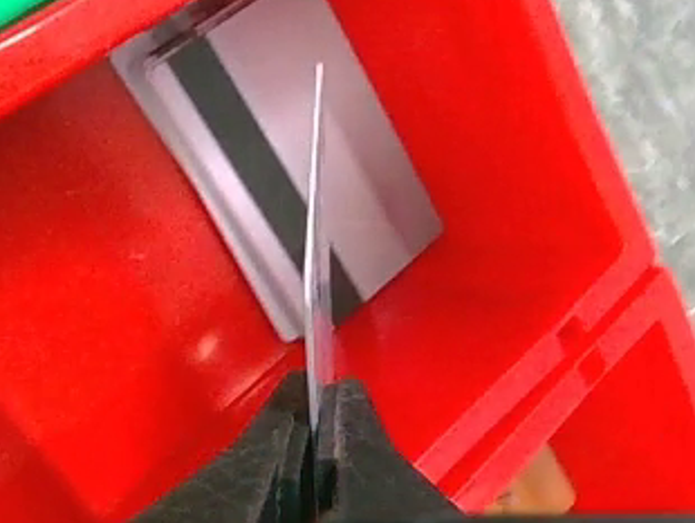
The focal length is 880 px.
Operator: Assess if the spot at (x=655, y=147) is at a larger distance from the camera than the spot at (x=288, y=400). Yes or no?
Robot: yes
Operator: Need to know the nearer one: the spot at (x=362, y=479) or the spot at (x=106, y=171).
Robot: spot at (x=362, y=479)
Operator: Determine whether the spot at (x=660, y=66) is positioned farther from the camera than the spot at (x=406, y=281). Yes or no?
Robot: yes
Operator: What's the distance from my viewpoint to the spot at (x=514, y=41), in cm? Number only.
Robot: 19.5
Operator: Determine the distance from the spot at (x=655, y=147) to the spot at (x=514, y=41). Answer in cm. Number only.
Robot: 15.6
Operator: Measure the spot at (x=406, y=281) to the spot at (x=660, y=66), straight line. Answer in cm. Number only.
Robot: 14.3
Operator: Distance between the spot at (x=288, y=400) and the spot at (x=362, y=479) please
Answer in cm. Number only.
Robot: 3.3
